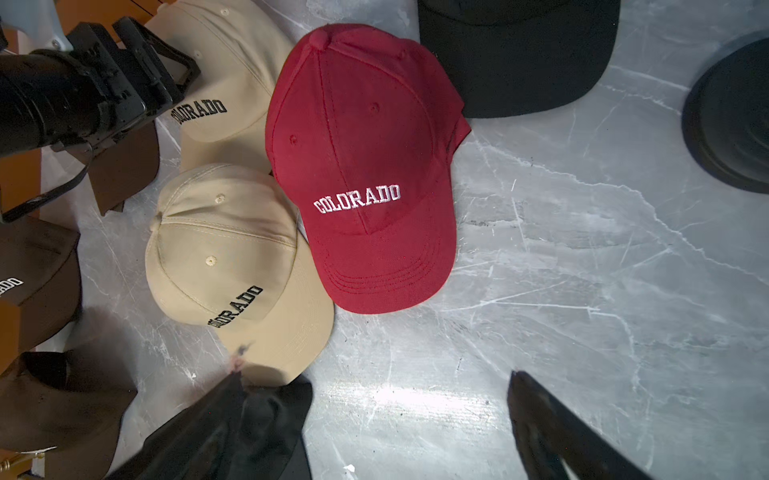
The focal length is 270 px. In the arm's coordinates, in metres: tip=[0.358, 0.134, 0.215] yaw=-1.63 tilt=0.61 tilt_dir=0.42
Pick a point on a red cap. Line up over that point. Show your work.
Red cap: at (362, 166)
Going straight down, the gripper lands at: (436, 299)
Gap right in the picture ≈ -0.048 m
Gap up in the picture ≈ 0.110 m
Picture right, in the arm's axes = (cos(yaw), sin(yaw)) = (cos(-1.63), sin(-1.63)) = (-0.059, -0.998)
Picture up, in the arm's axes = (-sin(yaw), cos(yaw)) = (0.998, -0.059)
Move = gap right * picture right + gap up * picture up = -0.048 * (-0.059, -0.998) + 0.110 * (0.998, -0.059) = (0.113, 0.041) m
Target = tip + move = (0.358, 0.134) + (0.113, 0.041) = (0.471, 0.175) m
Distance to move = sqrt(0.113^2 + 0.041^2) = 0.120 m
Already lined up (within 0.02 m)? 0.120 >= 0.02, so no
